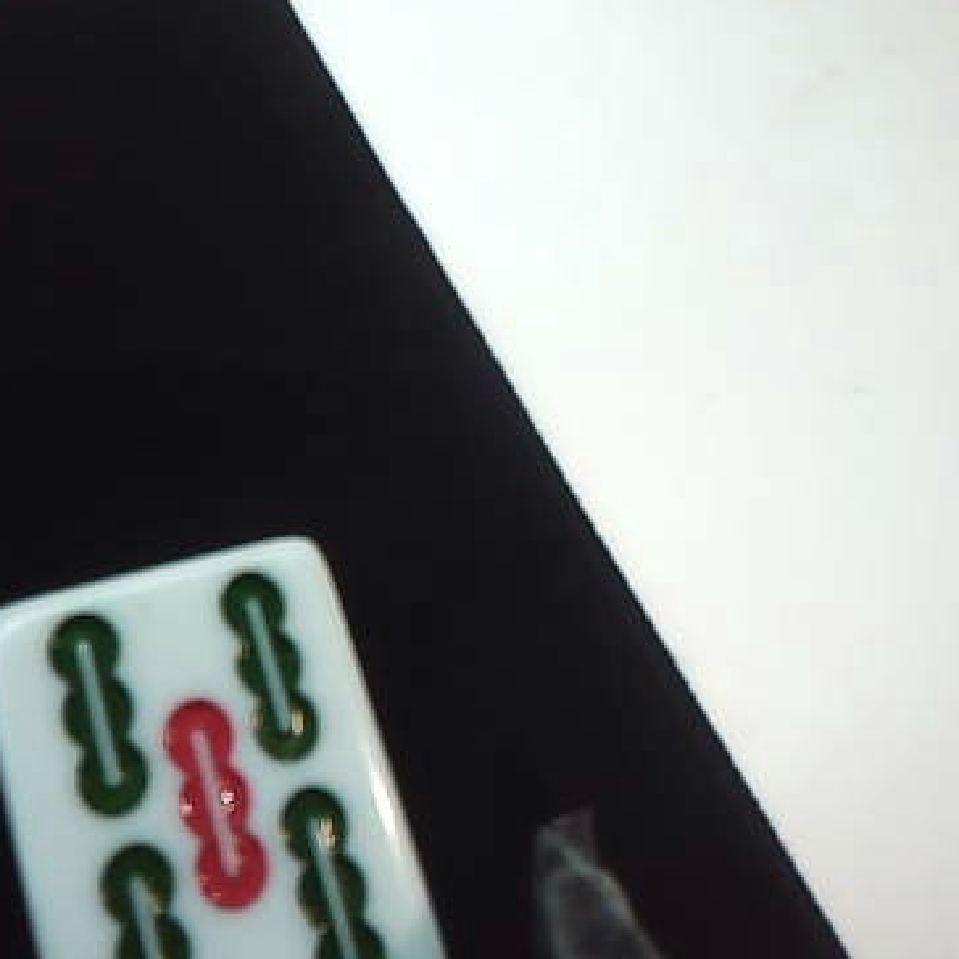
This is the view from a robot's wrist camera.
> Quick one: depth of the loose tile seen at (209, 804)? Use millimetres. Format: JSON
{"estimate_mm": 105}
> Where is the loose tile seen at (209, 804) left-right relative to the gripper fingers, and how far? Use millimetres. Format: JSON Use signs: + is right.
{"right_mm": -5}
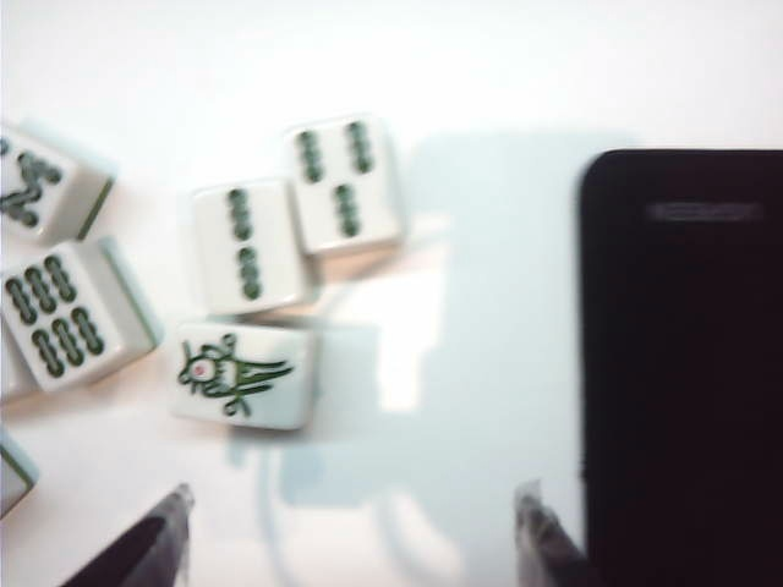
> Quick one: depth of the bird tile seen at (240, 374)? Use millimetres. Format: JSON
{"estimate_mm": 182}
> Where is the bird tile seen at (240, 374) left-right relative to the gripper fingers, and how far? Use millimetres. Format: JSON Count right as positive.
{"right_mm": -44}
